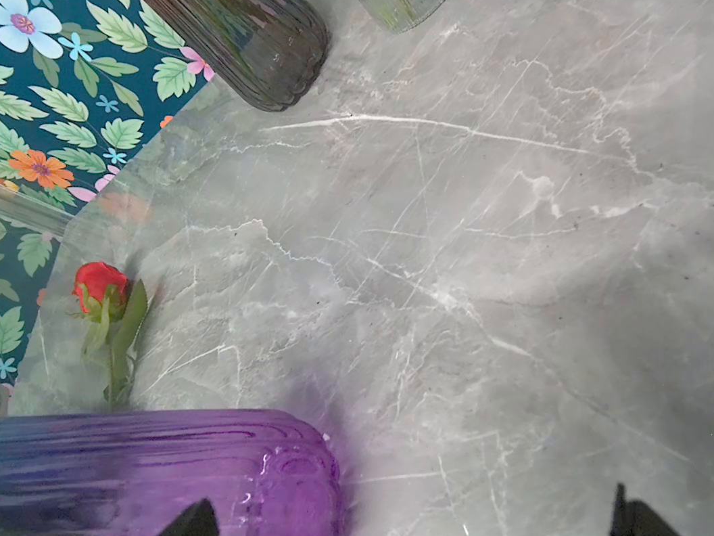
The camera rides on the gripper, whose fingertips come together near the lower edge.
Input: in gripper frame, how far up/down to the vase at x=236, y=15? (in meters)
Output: It's 0.092 meters up in the gripper's frame.
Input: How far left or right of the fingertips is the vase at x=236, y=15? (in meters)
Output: Around 0.137 meters to the left.
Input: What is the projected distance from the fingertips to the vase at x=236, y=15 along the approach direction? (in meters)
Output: 0.349 meters ahead.
